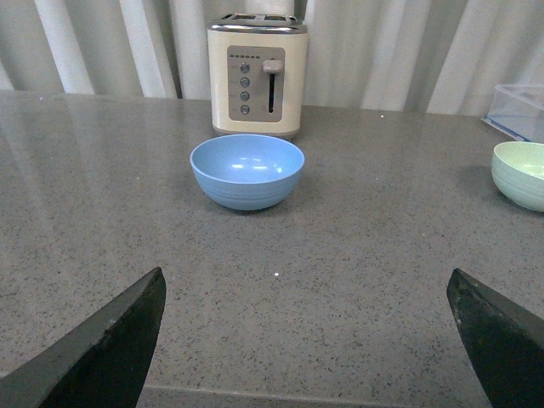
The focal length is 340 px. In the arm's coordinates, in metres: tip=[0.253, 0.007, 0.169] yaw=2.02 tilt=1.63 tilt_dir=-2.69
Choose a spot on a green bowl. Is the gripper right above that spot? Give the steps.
Green bowl: at (520, 174)
Spot straight below the gripper: below the image
Offset right in the image ≈ 0.296 m
Offset up in the image ≈ 0.300 m
Image right, in the arm's axes = (cos(yaw), sin(yaw)) = (cos(2.02), sin(2.02)) = (-0.434, 0.901)
Image up, in the arm's axes = (-sin(yaw), cos(yaw)) = (-0.901, -0.434)
Move = offset right * image right + offset up * image up = 0.296 * (-0.434, 0.901) + 0.300 * (-0.901, -0.434) = (-0.399, 0.136) m
Goal = tip + move = (0.253, 0.007) + (-0.399, 0.136) = (-0.146, 0.143) m
Distance to move = sqrt((-0.399)^2 + 0.136^2) = 0.422 m
Lined up (within 0.02 m)? 0.422 >= 0.02, so no
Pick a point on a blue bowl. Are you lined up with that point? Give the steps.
Blue bowl: at (247, 170)
Spot straight below the gripper: below the image
Offset right in the image ≈ -0.038 m
Offset up in the image ≈ 0.356 m
Image right, in the arm's axes = (cos(yaw), sin(yaw)) = (cos(2.02), sin(2.02)) = (-0.434, 0.901)
Image up, in the arm's axes = (-sin(yaw), cos(yaw)) = (-0.901, -0.434)
Move = offset right * image right + offset up * image up = -0.038 * (-0.434, 0.901) + 0.356 * (-0.901, -0.434) = (-0.304, -0.189) m
Goal = tip + move = (0.253, 0.007) + (-0.304, -0.189) = (-0.051, -0.182) m
Distance to move = sqrt((-0.304)^2 + (-0.189)^2) = 0.358 m
Lined up (within 0.02 m)? 0.358 >= 0.02, so no
